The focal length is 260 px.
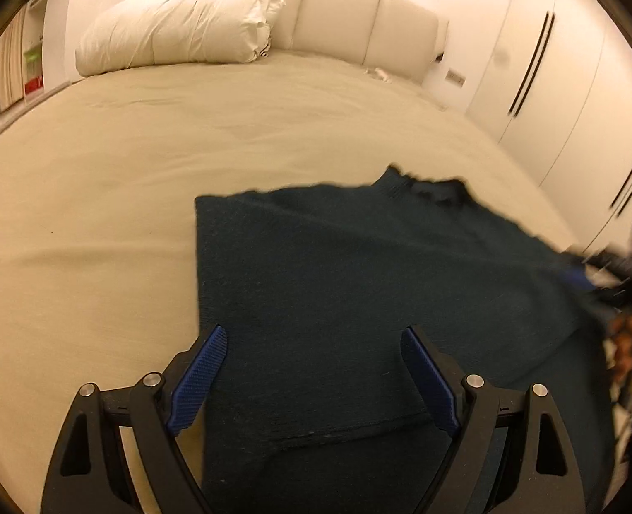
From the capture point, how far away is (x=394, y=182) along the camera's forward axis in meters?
0.254

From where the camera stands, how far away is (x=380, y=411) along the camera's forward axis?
0.364ft

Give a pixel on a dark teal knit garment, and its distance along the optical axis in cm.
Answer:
(362, 281), 16.1 cm

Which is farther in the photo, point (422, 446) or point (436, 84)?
point (436, 84)

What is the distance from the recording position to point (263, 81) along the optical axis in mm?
550

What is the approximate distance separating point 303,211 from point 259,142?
16.1cm

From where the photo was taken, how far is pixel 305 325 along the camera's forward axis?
0.136 m

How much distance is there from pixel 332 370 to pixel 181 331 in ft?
0.287

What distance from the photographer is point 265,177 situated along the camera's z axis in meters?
0.246

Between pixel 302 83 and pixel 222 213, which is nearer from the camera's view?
pixel 222 213

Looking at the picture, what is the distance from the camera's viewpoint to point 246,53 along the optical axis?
0.697 meters

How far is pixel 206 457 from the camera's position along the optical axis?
0.268ft

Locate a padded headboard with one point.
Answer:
(362, 24)

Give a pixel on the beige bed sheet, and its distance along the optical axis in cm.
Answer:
(113, 198), 18.3 cm

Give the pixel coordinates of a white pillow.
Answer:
[176,28]

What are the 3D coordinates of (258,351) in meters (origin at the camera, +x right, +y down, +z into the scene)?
(-0.029, 0.048, 0.122)

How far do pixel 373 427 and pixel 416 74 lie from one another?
6.460 ft

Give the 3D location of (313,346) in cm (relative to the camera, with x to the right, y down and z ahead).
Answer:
(-0.1, 4.7, 12.9)

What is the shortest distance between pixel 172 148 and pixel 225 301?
23.0cm

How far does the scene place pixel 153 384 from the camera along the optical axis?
0.064 m

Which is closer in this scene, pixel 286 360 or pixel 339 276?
pixel 286 360
